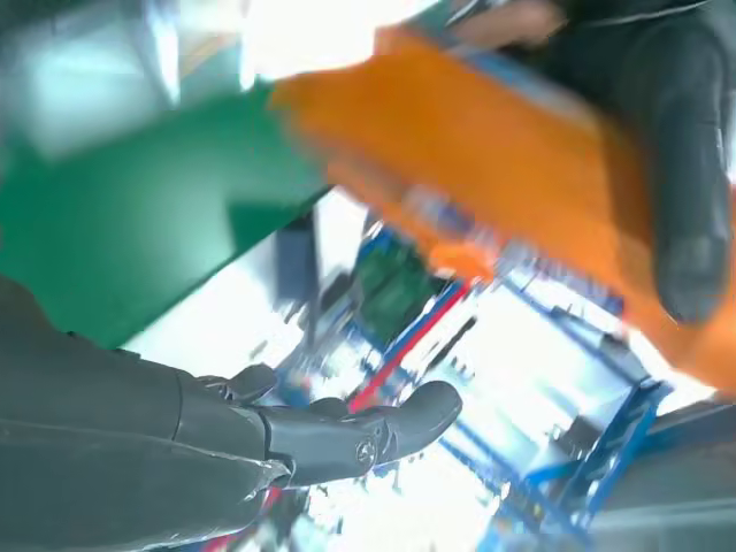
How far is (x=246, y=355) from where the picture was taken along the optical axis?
107.0cm

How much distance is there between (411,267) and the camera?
120.75 inches

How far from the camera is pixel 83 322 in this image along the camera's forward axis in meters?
0.540

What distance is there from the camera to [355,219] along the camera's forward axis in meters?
1.018

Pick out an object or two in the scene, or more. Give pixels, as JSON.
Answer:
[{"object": "orange bottle", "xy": [562, 220]}]
